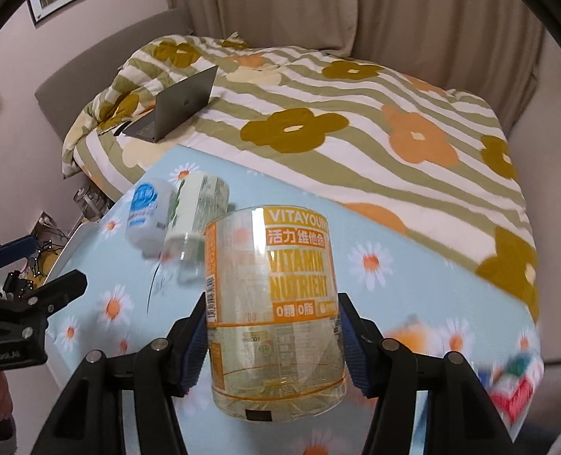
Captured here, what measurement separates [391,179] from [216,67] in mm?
686

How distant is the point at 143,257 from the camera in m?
0.27

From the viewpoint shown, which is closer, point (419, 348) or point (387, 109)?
point (419, 348)

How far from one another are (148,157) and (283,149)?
1.452ft

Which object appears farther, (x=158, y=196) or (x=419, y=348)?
(x=158, y=196)

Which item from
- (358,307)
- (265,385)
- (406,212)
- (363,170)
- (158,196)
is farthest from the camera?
(363,170)

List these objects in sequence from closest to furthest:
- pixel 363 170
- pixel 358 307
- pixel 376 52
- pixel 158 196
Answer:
pixel 358 307
pixel 158 196
pixel 363 170
pixel 376 52

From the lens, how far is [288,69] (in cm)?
88.0

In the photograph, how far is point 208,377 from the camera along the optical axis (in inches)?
7.65

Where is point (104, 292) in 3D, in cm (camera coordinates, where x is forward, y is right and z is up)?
(24.2, -23.3, -8.4)

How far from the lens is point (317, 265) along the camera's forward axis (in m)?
0.09

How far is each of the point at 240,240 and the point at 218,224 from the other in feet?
0.04

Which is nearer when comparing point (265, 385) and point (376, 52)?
point (265, 385)

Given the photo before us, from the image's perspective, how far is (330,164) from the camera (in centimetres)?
53.9

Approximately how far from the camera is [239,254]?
8.4 centimetres

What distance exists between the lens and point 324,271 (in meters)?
0.09

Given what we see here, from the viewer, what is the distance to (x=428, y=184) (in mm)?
520

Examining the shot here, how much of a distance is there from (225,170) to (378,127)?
50.7cm

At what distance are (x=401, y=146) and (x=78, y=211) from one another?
5.182 ft

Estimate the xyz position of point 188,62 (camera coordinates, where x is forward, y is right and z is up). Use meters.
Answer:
(0.838, -0.416, 0.770)

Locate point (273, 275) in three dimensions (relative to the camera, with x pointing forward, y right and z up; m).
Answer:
(0.081, -0.002, -0.017)

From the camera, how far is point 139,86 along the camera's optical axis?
80.6 cm

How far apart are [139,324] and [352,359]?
0.25 meters
